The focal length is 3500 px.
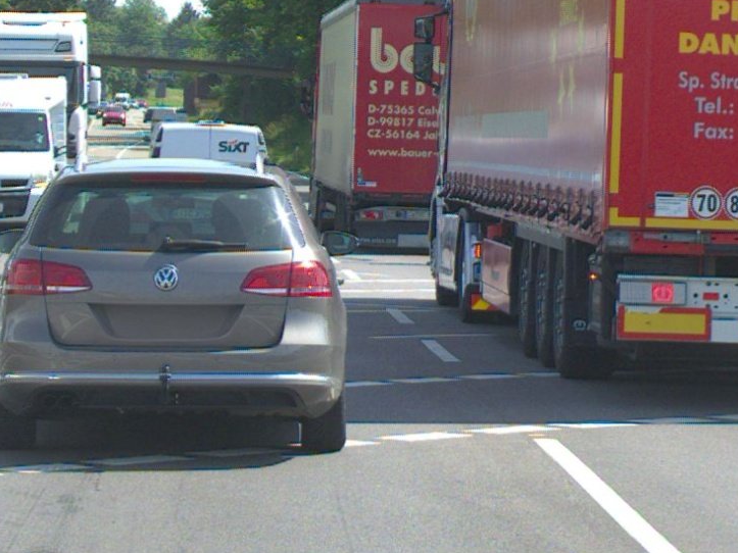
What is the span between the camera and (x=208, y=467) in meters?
16.7

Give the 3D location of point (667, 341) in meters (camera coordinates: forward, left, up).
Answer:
(20.68, -1.76, -0.38)

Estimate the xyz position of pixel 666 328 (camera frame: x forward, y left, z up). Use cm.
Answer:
(2069, -175, -30)

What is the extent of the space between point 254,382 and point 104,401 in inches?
28.4

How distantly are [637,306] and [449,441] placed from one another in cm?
309

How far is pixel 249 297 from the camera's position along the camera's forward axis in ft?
52.9

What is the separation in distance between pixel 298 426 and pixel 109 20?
5208 cm

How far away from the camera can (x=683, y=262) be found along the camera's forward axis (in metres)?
21.0

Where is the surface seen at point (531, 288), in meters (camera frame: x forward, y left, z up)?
(28.13, -1.30, -0.10)

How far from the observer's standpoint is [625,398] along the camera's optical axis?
21.7m

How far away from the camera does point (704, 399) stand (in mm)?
21854

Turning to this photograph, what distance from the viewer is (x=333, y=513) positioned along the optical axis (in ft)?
48.1

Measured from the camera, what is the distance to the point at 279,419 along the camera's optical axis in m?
16.3

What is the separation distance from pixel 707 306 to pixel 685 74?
4.52 feet

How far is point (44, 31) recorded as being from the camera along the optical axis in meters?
68.0

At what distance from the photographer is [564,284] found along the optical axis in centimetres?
2632

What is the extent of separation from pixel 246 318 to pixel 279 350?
264mm
